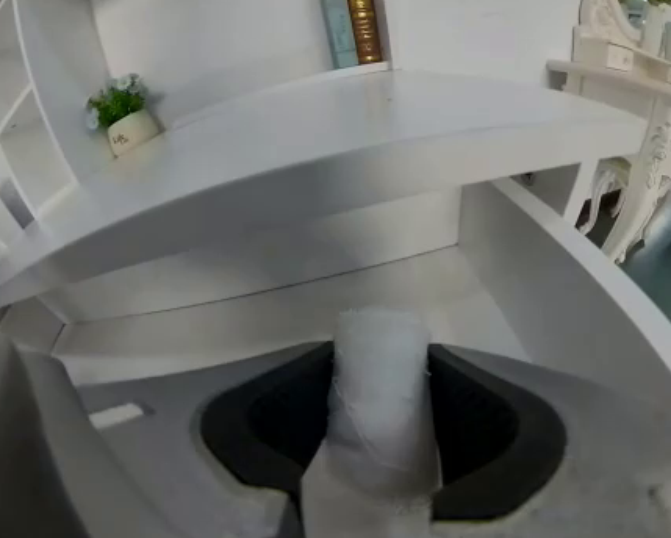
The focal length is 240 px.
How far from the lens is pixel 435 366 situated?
85mm

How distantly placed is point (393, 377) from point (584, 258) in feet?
0.283

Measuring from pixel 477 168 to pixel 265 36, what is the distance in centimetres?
64.2

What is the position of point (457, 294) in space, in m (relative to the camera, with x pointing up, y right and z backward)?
(-0.020, 0.084, -0.153)

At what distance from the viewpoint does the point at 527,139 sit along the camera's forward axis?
4.6 centimetres

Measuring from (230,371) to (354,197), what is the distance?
6.7 centimetres

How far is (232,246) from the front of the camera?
17.6 cm

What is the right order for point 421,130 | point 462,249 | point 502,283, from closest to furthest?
point 421,130
point 502,283
point 462,249

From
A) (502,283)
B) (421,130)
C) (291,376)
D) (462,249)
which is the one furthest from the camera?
(462,249)

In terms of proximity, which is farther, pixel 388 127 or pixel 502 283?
pixel 502 283

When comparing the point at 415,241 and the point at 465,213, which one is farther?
the point at 415,241

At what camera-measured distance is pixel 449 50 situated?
40.3 cm

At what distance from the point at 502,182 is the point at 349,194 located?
0.102 metres

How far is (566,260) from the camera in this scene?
0.065m

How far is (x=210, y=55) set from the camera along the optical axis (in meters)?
0.414

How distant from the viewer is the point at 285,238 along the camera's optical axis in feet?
0.566

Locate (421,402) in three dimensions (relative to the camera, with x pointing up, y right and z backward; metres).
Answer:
(-0.055, 0.032, -0.086)

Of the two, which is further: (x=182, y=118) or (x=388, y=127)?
(x=182, y=118)

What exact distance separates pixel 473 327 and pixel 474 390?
0.281 feet

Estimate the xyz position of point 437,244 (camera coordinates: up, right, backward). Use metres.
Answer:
(0.019, 0.083, -0.181)

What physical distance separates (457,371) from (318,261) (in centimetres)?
13.6

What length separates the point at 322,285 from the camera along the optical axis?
0.196m

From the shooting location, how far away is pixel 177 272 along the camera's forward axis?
191 mm
